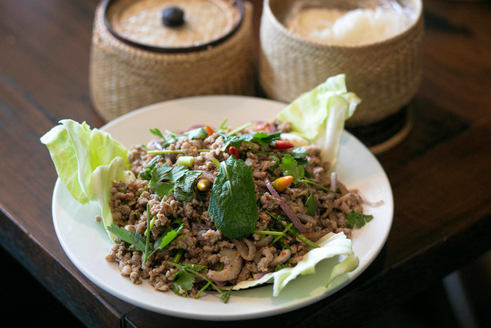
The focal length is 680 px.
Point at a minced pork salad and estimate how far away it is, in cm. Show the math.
Location: (220, 198)
Edge pixels: (75, 198), (360, 196)
Size in the image = √((360 - 75)² + (198 - 196)²) = 285 px
Actual size ≈ 21.1 cm
Depth = focal length · actual size / size in the image = 680 · 21.1 / 285 = 50.3 cm
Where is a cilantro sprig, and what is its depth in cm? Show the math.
Location: (190, 279)
Edge pixels: (165, 262), (229, 294)
Size in the image = √((229 - 165)² + (294 - 262)²) = 72 px
Actual size ≈ 5.0 cm
Depth = focal length · actual size / size in the image = 680 · 5.0 / 72 = 47.2 cm
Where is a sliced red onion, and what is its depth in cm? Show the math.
Location: (285, 207)
Edge pixels: (264, 179), (304, 233)
Size in the image = √((304 - 264)² + (233 - 179)²) = 67 px
Actual size ≈ 4.9 cm
Depth = focal length · actual size / size in the image = 680 · 4.9 / 67 = 49.7 cm
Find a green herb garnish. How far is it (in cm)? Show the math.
Location: (233, 200)
Edge pixels: (232, 155), (234, 237)
Size in the image = √((234 - 232)² + (237 - 155)²) = 82 px
Actual size ≈ 5.7 cm
Depth = focal length · actual size / size in the image = 680 · 5.7 / 82 = 47.3 cm
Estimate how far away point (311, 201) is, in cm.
51.2
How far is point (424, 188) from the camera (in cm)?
61.4
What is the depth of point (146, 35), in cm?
64.4
